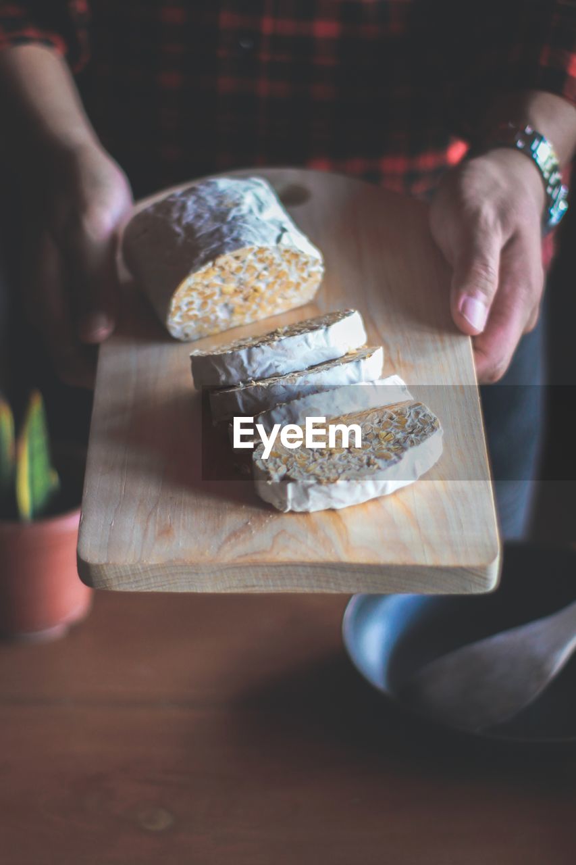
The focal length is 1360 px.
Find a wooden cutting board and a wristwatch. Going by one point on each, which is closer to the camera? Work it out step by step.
Wooden cutting board: pixel (227, 518), depth ≈ 57.9 cm
Wristwatch: pixel (541, 162), depth ≈ 71.9 cm
Depths: 57.9 < 71.9
Answer: wooden cutting board
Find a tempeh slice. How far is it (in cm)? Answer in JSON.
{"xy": [351, 465], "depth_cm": 58.2}
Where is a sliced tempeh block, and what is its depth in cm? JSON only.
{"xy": [219, 257], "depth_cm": 65.0}
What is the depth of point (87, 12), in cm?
76.8
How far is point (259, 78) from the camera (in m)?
0.769
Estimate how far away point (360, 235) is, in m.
0.730
